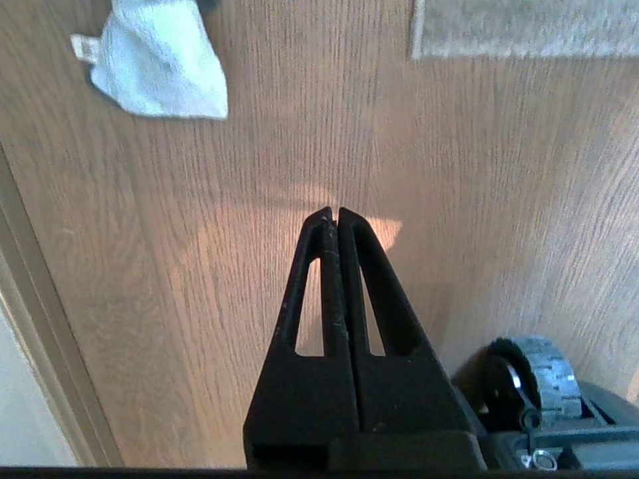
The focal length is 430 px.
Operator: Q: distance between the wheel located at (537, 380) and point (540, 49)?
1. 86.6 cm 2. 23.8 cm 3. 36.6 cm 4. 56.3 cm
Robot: 3
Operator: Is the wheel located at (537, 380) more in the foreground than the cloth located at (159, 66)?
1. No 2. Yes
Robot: 1
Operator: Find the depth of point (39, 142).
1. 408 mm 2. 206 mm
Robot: 1
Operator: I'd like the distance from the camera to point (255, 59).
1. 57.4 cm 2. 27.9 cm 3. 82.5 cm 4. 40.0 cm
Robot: 4
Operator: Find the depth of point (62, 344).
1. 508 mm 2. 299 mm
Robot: 1
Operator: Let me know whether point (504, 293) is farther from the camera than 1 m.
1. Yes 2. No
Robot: 2
